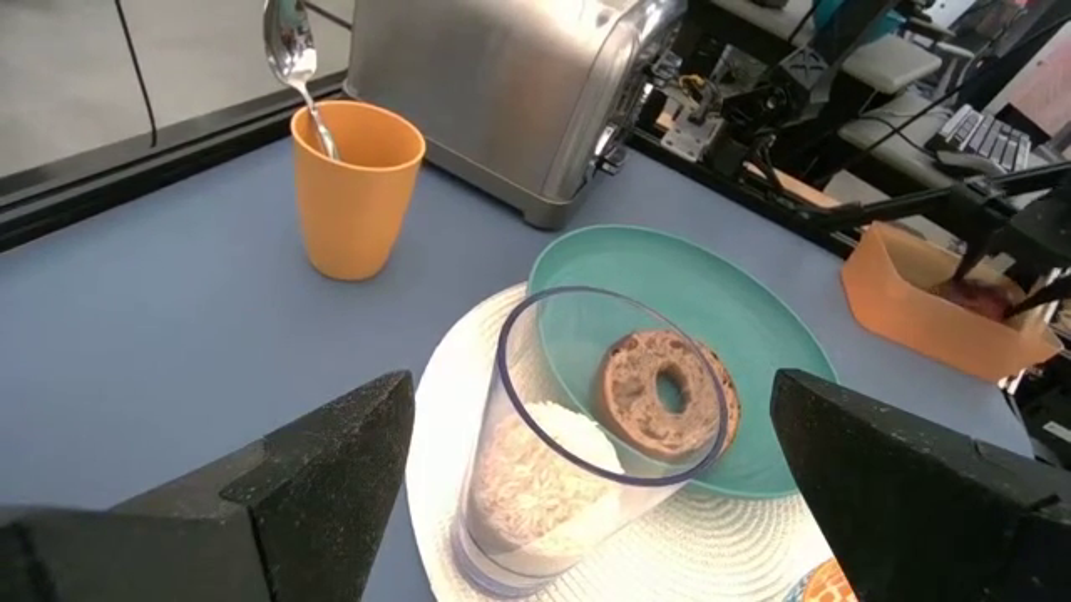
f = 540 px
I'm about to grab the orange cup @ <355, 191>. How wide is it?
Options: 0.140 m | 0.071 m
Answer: 0.071 m
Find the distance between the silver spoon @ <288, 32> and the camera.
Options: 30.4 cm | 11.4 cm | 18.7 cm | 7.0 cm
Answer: 30.4 cm
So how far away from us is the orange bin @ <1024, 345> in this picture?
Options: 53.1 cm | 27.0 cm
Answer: 53.1 cm
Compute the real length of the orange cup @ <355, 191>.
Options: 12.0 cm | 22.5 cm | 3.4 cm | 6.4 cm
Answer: 12.0 cm
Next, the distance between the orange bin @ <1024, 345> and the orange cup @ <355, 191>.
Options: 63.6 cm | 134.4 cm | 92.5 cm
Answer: 63.6 cm
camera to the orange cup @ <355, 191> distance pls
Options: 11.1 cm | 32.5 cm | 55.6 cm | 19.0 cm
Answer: 32.5 cm
